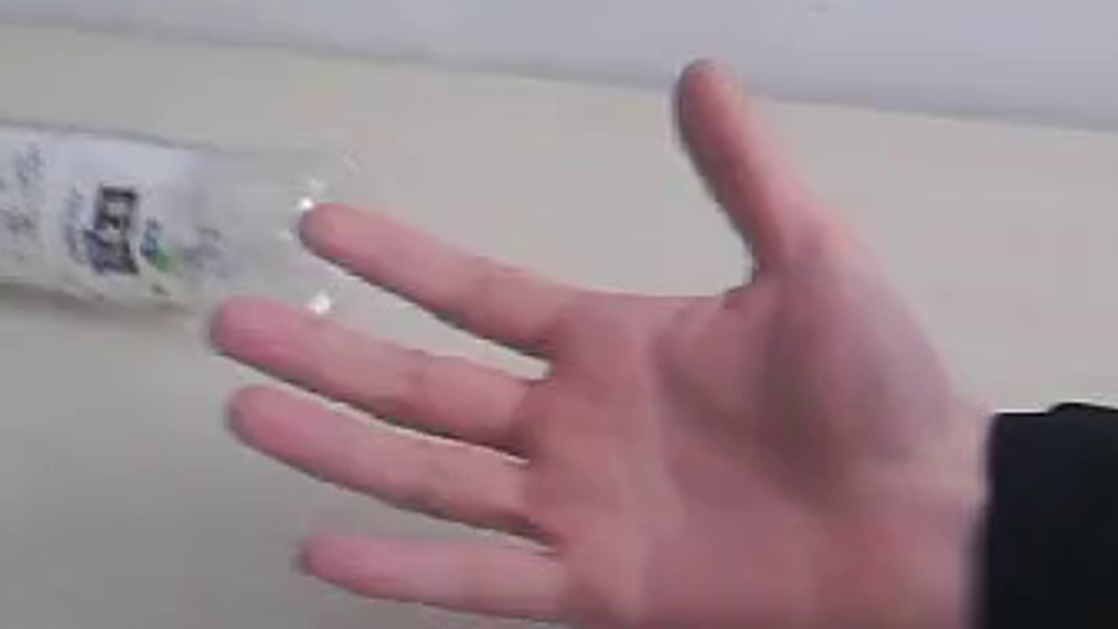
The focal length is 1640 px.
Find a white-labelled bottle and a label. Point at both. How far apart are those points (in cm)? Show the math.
White-labelled bottle: at (101, 214), depth ≈ 57.7 cm
Label: at (28, 204), depth ≈ 58.6 cm
Gap in the image plane ≈ 2.9 cm
Depth gap = 58.6 − 57.7 = 0.9 cm
Straight-line distance = √(gap in the image plane² + depth gap²) = √(2.9² + 0.9²) = 3.0 cm
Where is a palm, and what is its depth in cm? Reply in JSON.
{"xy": [737, 464], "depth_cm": 35.7}
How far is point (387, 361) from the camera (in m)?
0.38
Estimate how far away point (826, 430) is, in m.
0.34
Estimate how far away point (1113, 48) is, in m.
0.68
